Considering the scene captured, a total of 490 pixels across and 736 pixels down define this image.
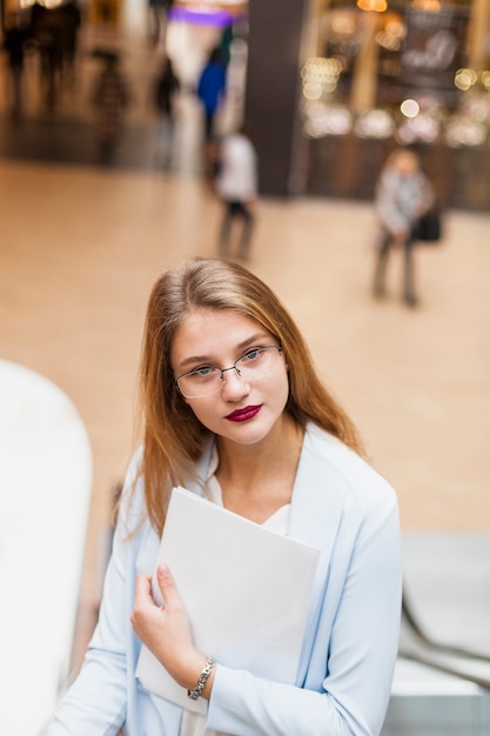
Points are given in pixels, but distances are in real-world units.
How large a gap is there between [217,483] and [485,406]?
20.1ft

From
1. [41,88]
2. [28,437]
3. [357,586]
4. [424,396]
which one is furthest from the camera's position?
[41,88]

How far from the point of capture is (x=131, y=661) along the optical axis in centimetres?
186

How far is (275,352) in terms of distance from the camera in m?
1.74

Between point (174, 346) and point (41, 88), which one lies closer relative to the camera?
point (174, 346)

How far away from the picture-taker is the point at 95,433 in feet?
21.9

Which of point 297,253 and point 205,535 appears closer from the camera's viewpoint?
point 205,535

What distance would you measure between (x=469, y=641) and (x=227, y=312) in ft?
10.1

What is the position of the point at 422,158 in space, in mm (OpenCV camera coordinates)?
(2409, -2848, 14180)

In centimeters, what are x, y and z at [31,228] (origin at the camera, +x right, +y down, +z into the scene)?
(-244, -159, 1189)

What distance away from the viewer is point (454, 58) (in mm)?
14547

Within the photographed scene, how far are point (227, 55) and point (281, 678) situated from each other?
1535 centimetres

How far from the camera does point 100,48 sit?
16.9 m

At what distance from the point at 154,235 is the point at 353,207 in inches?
142

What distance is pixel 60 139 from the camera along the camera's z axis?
16031mm

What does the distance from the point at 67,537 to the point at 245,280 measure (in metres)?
0.65

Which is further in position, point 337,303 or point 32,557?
point 337,303

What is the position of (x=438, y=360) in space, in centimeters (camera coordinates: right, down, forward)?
(160, -6, 862)

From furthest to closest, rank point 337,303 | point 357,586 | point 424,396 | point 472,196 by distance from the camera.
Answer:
point 472,196 > point 337,303 > point 424,396 > point 357,586

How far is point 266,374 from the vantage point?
1.72 m

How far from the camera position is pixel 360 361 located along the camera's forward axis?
27.6 ft

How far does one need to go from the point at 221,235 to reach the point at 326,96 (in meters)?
3.88

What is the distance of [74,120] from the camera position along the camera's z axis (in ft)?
54.9
